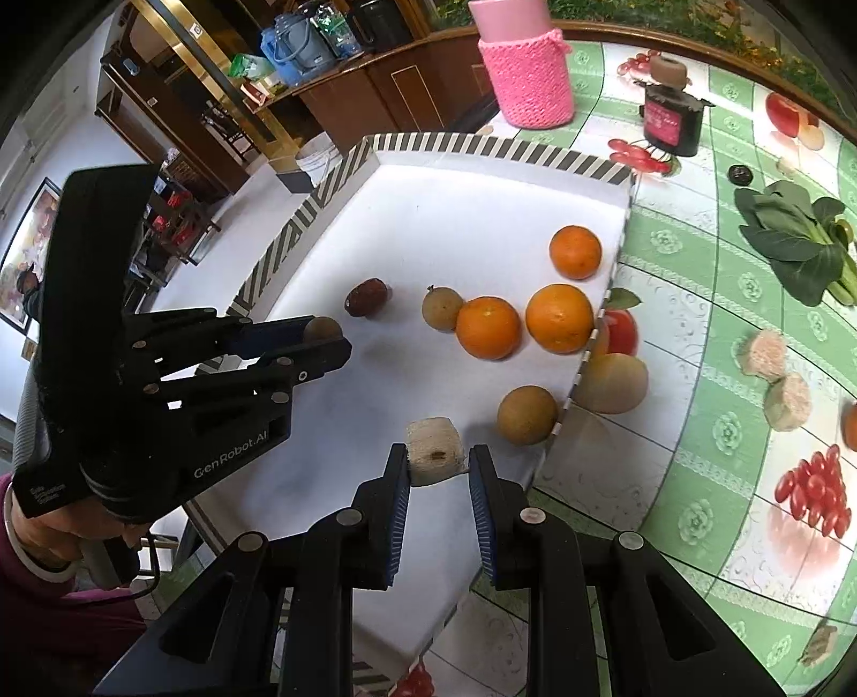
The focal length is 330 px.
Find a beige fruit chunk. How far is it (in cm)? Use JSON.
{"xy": [434, 451], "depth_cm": 11.1}
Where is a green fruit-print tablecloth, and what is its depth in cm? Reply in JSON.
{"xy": [713, 333], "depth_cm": 13.7}
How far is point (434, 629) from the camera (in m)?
0.131
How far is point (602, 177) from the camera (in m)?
0.169
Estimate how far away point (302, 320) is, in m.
0.173
